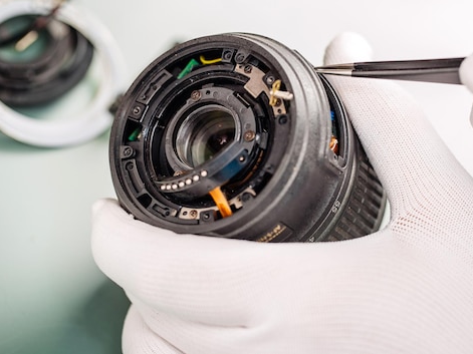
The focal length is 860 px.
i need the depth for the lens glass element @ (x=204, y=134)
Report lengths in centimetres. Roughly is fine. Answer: 31 cm
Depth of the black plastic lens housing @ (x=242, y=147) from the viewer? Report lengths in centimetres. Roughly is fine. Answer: 28 cm
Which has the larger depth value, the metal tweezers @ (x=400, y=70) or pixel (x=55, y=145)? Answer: pixel (x=55, y=145)
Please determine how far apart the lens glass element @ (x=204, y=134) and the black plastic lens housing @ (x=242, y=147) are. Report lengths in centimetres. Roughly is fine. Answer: 3 cm
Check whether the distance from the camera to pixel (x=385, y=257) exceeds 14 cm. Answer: yes
